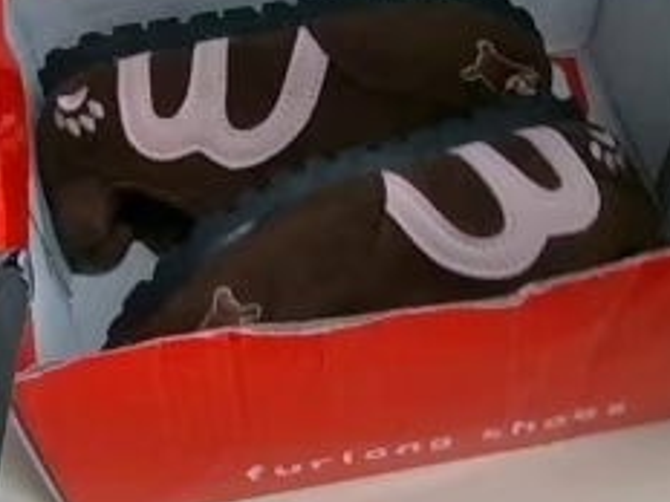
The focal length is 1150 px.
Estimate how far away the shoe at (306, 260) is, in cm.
31.8
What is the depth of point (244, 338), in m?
0.262
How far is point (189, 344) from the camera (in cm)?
25.9
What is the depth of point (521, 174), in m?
0.309
